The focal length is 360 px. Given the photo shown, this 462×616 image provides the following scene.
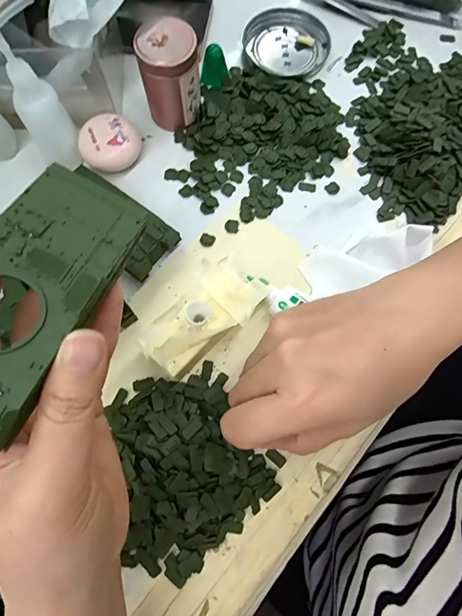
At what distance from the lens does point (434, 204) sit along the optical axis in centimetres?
28.8

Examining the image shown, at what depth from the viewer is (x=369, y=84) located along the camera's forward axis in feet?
1.082

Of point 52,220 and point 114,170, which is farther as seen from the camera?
point 114,170

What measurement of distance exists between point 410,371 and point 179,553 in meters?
0.181

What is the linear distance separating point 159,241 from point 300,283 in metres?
0.110

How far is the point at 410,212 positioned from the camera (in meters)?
0.293

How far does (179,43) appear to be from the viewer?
0.839ft

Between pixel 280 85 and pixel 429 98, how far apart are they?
13.2 centimetres

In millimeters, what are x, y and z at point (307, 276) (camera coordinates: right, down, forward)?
(60, -24, 278)

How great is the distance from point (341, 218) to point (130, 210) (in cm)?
19.4

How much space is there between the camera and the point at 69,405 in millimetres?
124

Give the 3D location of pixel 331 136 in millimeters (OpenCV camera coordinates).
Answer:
(85, -145, 304)

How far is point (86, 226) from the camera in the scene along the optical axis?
5.65 inches

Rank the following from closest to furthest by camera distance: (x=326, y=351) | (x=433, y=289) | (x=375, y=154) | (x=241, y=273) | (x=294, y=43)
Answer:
(x=326, y=351), (x=433, y=289), (x=241, y=273), (x=375, y=154), (x=294, y=43)

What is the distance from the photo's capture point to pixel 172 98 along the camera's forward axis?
287mm

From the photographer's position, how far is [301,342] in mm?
169

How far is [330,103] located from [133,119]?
17.7 centimetres

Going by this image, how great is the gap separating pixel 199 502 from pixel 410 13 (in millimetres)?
464

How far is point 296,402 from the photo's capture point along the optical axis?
0.526 feet

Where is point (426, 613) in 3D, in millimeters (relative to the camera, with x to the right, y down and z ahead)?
(103, 161, 189)

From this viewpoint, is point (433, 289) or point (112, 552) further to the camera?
point (433, 289)

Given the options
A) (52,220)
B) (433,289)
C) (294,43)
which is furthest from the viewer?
(294,43)

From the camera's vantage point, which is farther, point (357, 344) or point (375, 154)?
point (375, 154)
